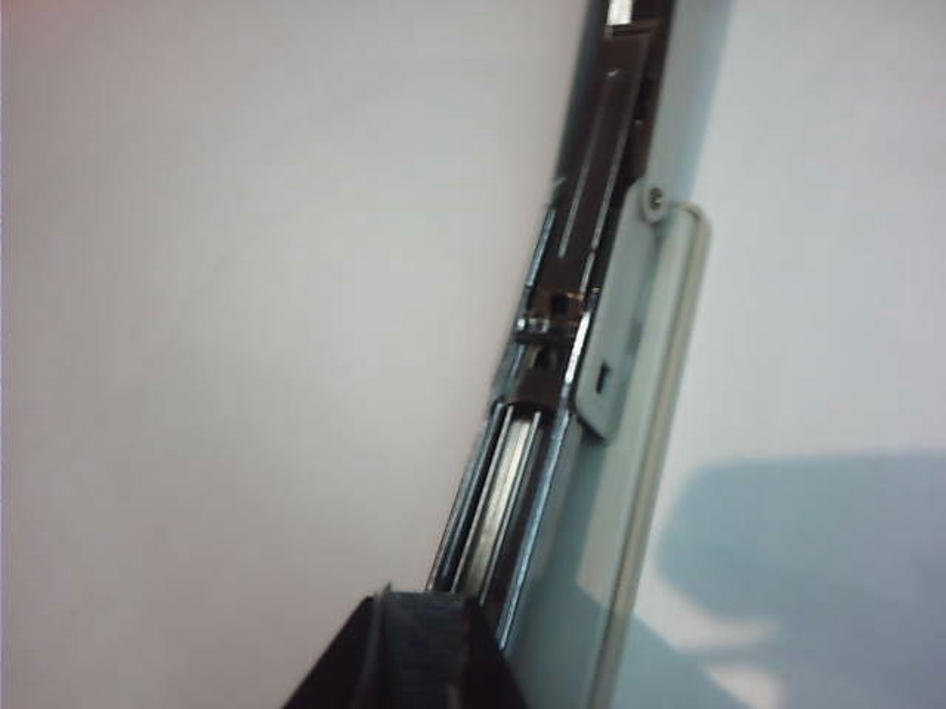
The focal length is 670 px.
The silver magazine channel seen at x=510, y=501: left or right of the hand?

right

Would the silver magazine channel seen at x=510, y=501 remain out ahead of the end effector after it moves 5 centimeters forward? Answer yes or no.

no

